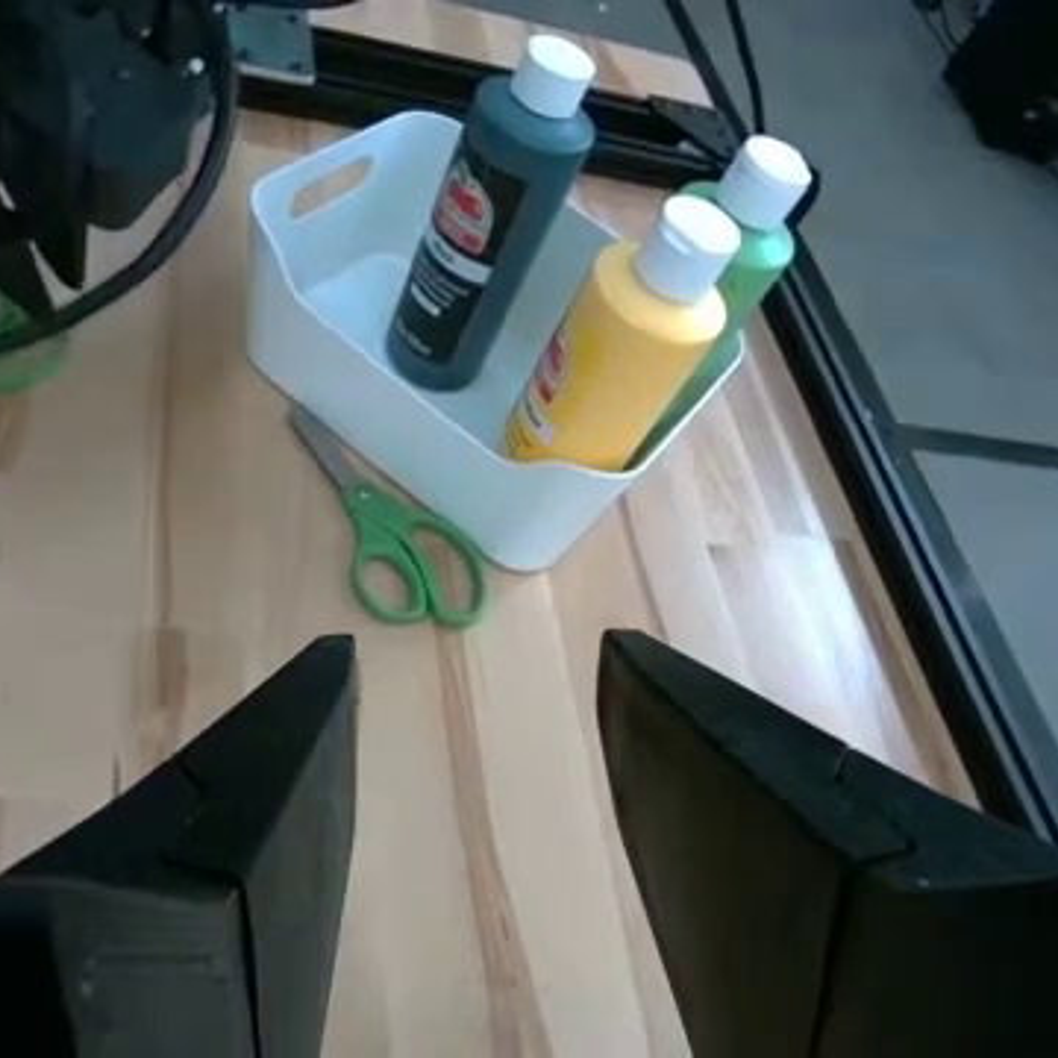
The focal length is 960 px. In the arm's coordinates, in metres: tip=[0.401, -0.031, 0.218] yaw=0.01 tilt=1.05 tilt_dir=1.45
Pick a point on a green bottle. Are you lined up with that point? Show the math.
Green bottle: pixel (759, 189)
Going straight down, the gripper lands: below the image
Gap right in the image: about 0.134 m
Gap up in the image: about 0.256 m
Image right, in the arm's axes = (cos(yaw), sin(yaw)) = (cos(0.01), sin(0.01)) = (1.000, 0.010)
Image up, in the arm's axes = (-sin(yaw), cos(yaw)) = (-0.010, 1.000)
Move = gap right * image right + gap up * image up = 0.134 * (1.000, 0.010) + 0.256 * (-0.010, 1.000) = (0.131, 0.257) m
New position = tip + move = (0.401, -0.031) + (0.131, 0.257) = (0.532, 0.226) m
Length of the move = sqrt(0.131^2 + 0.257^2) = 0.288 m
Lined up (within 0.02 m)? 0.288 >= 0.02, so no
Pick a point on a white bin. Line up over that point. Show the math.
White bin: pixel (524, 509)
Going straight down, the gripper lands: below the image
Gap right in the image: about 0.079 m
Gap up in the image: about 0.189 m
Image right, in the arm's axes = (cos(yaw), sin(yaw)) = (cos(0.01), sin(0.01)) = (1.000, 0.010)
Image up, in the arm's axes = (-sin(yaw), cos(yaw)) = (-0.010, 1.000)
Move = gap right * image right + gap up * image up = 0.079 * (1.000, 0.010) + 0.189 * (-0.010, 1.000) = (0.077, 0.190) m
New position = tip + move = (0.401, -0.031) + (0.077, 0.190) = (0.478, 0.159) m
Length of the move = sqrt(0.077^2 + 0.190^2) = 0.205 m
Lined up to begin with (within 0.02 m)? 0.205 >= 0.02, so no
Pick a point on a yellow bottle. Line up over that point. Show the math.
Yellow bottle: pixel (642, 324)
Going straight down, the gripper lands: below the image
Gap right in the image: about 0.086 m
Gap up in the image: about 0.190 m
Image right, in the arm's axes = (cos(yaw), sin(yaw)) = (cos(0.01), sin(0.01)) = (1.000, 0.010)
Image up, in the arm's axes = (-sin(yaw), cos(yaw)) = (-0.010, 1.000)
Move = gap right * image right + gap up * image up = 0.086 * (1.000, 0.010) + 0.190 * (-0.010, 1.000) = (0.084, 0.191) m
New position = tip + move = (0.401, -0.031) + (0.084, 0.191) = (0.485, 0.160) m
Length of the move = sqrt(0.084^2 + 0.191^2) = 0.209 m
Lined up to begin with (within 0.02 m)? 0.209 >= 0.02, so no
